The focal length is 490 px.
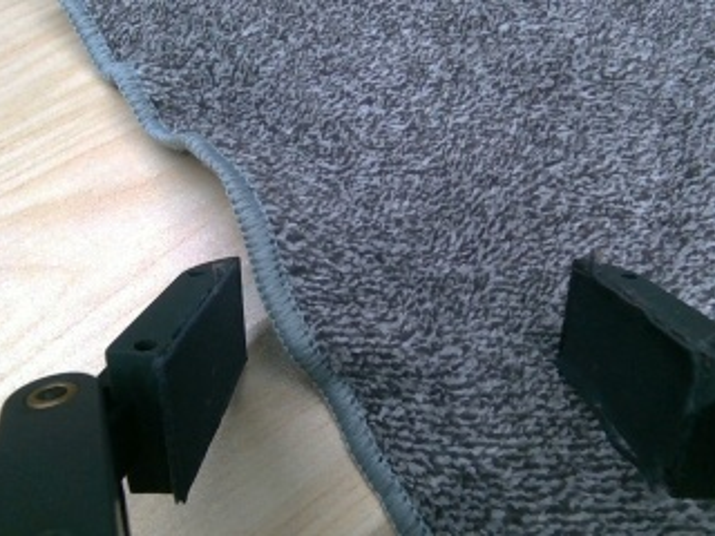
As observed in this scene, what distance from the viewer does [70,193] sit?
0.125 metres

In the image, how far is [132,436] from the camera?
2.47 inches

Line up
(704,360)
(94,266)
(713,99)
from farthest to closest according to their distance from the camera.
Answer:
(713,99), (94,266), (704,360)

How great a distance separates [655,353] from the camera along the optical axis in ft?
0.228

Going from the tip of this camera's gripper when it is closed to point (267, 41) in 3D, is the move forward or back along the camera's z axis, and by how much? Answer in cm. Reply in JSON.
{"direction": "forward", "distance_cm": 2.5}

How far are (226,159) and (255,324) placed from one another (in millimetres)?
39

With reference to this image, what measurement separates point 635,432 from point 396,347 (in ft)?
0.135

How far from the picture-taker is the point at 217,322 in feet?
0.254

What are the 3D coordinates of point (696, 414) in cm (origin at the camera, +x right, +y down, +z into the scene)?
(4.5, 1.9, 6.4)

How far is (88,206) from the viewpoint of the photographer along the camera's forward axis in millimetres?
123

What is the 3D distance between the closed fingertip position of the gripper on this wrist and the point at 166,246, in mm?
59

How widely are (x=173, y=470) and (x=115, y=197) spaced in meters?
0.084

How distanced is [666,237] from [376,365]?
0.072 meters

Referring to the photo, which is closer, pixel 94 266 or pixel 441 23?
pixel 94 266

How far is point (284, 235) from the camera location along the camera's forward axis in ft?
0.329

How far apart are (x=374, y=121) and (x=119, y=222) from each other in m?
0.069

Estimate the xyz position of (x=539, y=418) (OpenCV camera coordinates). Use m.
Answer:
(0.033, 0.027, 0.087)

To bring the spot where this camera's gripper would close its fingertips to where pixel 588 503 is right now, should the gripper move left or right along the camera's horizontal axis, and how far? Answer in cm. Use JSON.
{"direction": "right", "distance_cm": 2.8}

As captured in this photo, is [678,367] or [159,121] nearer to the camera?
[678,367]

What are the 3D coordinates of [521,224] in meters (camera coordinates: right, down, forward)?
(0.036, -0.009, 0.105)

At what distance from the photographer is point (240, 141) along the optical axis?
116 mm

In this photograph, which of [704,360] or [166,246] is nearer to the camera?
[704,360]

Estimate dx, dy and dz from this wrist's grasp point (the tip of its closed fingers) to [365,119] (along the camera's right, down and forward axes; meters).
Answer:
(-0.009, -0.044, 0.010)

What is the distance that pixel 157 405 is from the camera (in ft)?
0.203

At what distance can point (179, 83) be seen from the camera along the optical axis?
0.127 metres

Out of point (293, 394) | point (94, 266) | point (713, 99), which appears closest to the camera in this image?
point (293, 394)

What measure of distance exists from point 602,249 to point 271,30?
0.108 metres
